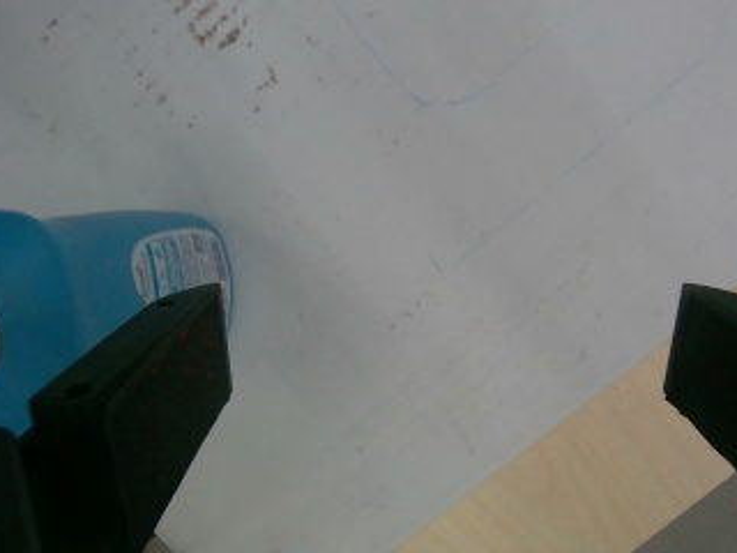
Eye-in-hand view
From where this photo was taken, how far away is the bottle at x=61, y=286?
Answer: That's 0.171 metres.
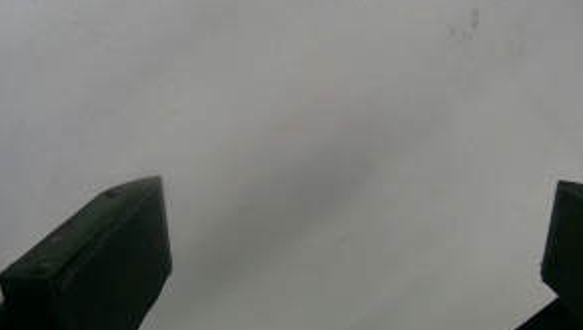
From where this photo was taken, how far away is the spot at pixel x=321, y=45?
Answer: That's 0.164 metres.
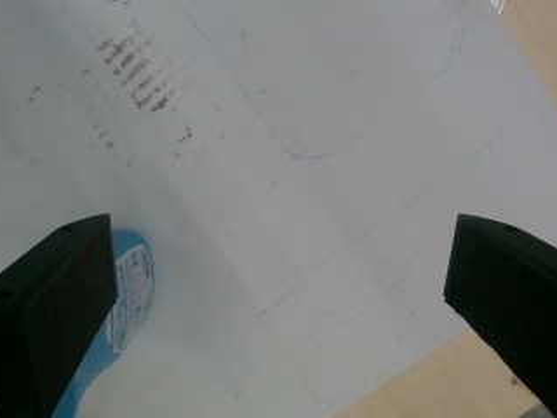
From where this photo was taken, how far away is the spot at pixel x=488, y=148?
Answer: That's 0.335 metres.
